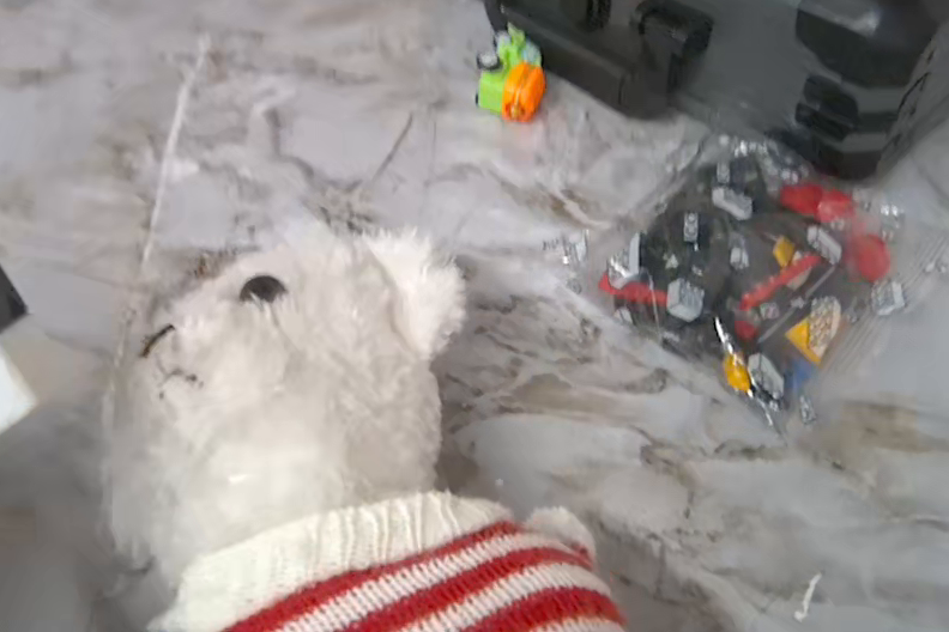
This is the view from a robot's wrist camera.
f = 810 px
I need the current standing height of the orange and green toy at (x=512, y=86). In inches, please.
1.1 inches.
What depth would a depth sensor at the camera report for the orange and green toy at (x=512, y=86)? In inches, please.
17.5 inches.
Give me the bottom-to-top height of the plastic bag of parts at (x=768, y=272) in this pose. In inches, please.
1.7 inches.
